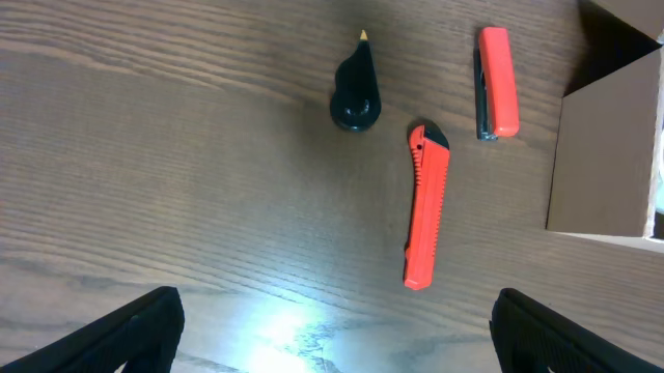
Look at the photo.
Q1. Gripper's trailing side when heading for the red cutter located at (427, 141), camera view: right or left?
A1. left

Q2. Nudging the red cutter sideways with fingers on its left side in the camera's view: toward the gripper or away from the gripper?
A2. away from the gripper

